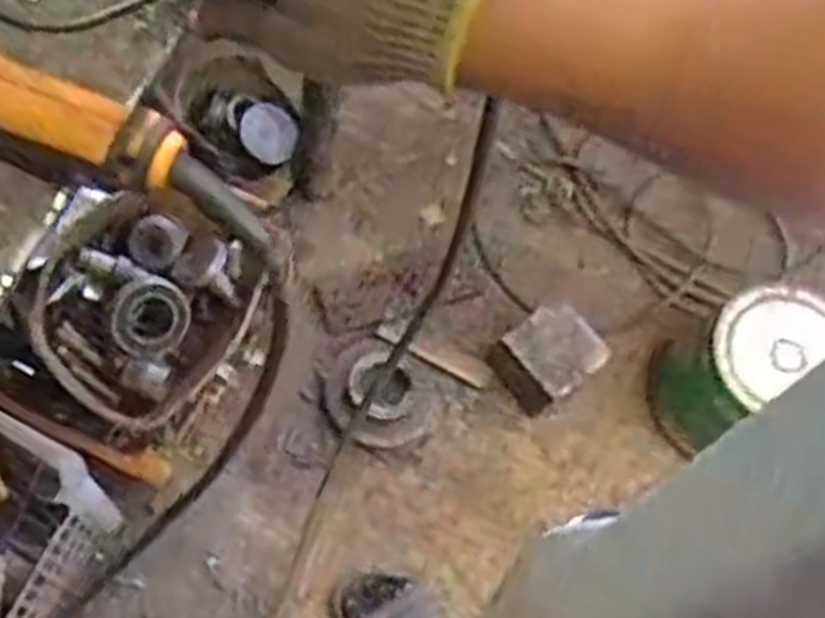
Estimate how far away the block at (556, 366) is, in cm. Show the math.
Edges: (507, 388), (588, 323)
Actual size ~ 13.2 cm
Size in the image = sqrt((588 - 507)**2 + (388 - 323)**2) = 104 px
Focal length ~ 1050 px
Depth = focal length * actual size / size in the image = 1050 * 13.2 / 104 = 133.3 cm
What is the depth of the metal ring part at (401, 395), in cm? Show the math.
Edges: (338, 354), (423, 437)
Actual size ~ 14.9 cm
Size in the image = sqrt((423 - 338)**2 + (437 - 354)**2) = 119 px
Depth = focal length * actual size / size in the image = 1050 * 14.9 / 119 = 131.5 cm
